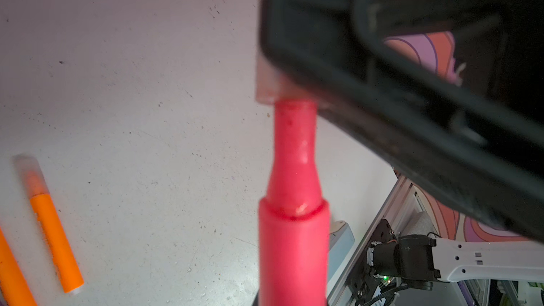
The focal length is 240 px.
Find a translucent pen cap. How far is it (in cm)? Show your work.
Position in the image: (27, 164)
Edge pixels: (22, 154), (39, 194)
Size in the image = √((39 − 22)² + (194 − 154)²) = 43 px
Real size ≈ 4.2 cm
Distance = focal length × real size / size in the image = 240 × 4.2 / 43 = 23.4 cm
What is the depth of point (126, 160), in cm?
29.8
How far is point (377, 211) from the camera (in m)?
0.598
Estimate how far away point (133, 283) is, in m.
0.275
